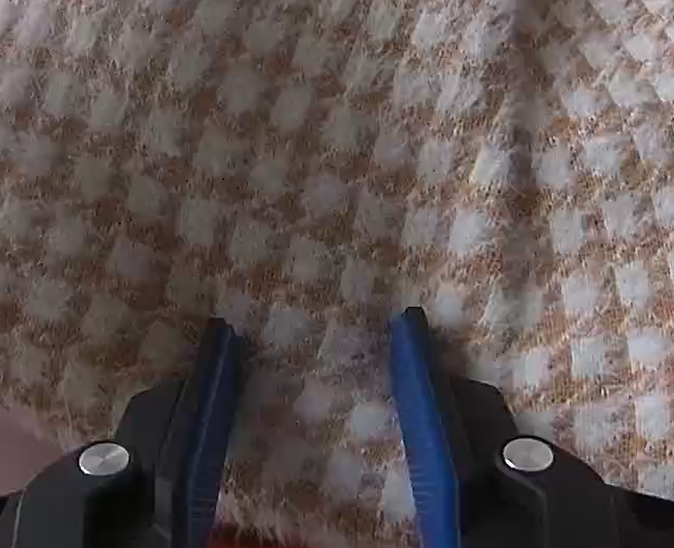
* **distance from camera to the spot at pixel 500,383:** 11.7 centimeters.
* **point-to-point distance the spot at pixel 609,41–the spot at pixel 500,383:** 8.0 centimeters.
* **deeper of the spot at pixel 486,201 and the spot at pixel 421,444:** The spot at pixel 486,201.
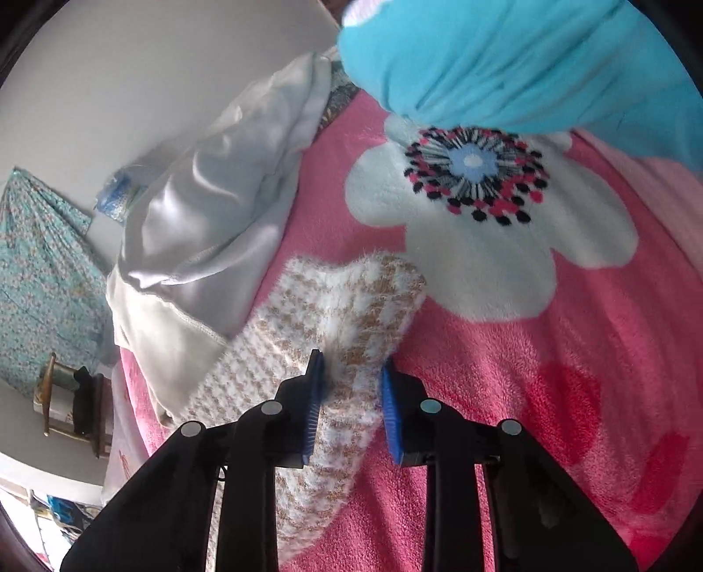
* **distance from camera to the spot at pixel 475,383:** 11.2 centimeters.
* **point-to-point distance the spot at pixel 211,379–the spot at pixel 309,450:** 13.7 centimeters.
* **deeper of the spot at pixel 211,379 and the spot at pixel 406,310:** The spot at pixel 211,379.
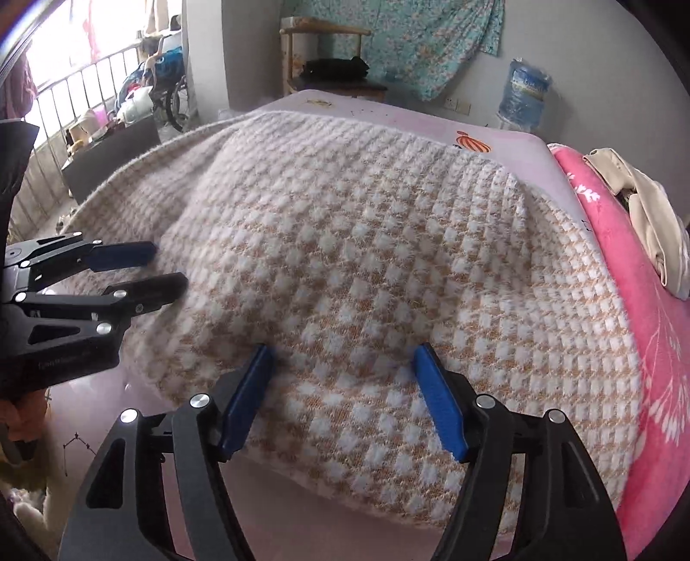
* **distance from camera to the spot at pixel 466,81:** 111.7 centimeters.
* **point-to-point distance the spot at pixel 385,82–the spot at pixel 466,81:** 50.8 centimeters.
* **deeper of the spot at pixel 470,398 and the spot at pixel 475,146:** The spot at pixel 475,146.
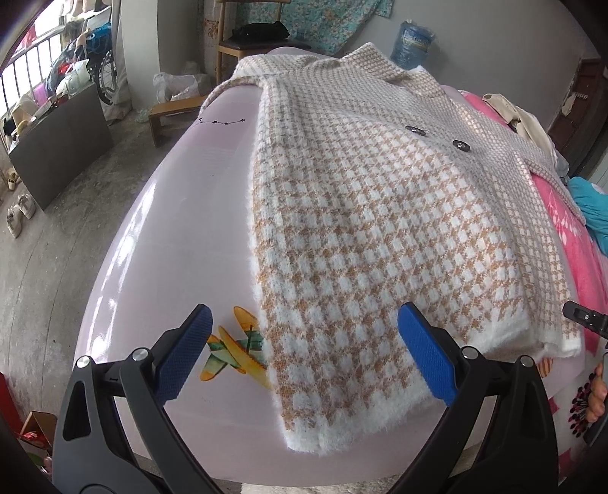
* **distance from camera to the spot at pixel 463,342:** 11.4 centimeters.
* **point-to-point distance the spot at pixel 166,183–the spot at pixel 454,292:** 22.9 centimeters.
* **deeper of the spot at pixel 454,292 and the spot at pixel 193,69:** The spot at pixel 193,69.
